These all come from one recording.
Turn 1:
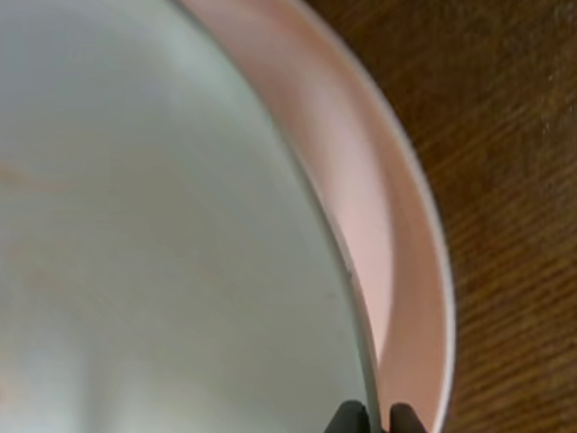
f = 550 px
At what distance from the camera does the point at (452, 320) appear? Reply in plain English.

That's 5.2 inches.

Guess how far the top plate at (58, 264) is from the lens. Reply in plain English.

The camera is 5.9 inches from the top plate at (58, 264).

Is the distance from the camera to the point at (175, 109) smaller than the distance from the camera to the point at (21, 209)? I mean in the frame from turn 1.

Yep.

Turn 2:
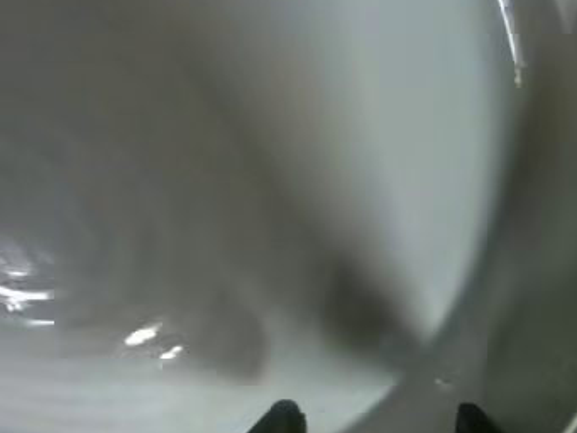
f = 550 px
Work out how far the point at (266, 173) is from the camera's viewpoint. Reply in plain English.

Roughly 3.9 inches.

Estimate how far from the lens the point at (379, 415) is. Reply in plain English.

4.4 inches from the camera.

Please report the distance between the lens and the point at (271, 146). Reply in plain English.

The point at (271, 146) sits about 3.8 inches away.

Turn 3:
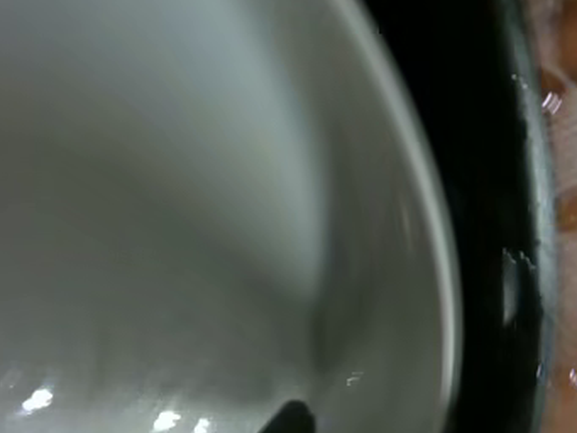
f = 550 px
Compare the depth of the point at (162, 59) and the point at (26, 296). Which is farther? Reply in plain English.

Farther: the point at (26, 296)

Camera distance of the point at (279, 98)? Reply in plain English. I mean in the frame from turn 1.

5.0 inches from the camera.

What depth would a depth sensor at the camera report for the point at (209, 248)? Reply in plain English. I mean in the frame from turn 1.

Its depth is about 5.1 inches.

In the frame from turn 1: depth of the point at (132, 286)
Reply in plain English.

It's about 5.6 inches away.

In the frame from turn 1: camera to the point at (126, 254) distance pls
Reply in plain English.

About 5.5 inches.

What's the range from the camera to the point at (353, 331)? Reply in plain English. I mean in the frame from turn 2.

I'd say 4.2 inches.

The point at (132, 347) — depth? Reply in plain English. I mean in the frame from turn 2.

The depth is 4.7 inches.

